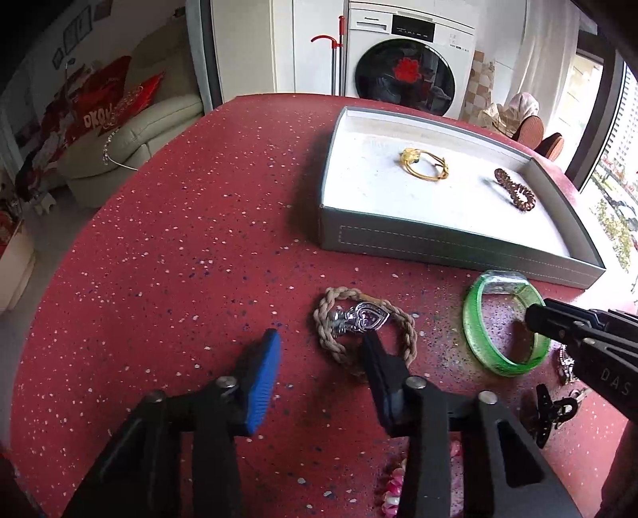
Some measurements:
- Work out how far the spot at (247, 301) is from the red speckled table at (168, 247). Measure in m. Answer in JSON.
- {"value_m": 0.089}
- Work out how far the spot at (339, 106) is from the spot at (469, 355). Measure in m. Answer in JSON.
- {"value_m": 0.404}
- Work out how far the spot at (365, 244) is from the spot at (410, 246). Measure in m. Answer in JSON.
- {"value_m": 0.029}
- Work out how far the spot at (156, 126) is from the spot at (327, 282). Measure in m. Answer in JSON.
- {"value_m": 0.986}
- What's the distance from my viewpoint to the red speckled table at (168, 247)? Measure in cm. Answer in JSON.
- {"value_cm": 16.8}
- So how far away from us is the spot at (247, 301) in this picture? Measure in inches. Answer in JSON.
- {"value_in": 5.6}
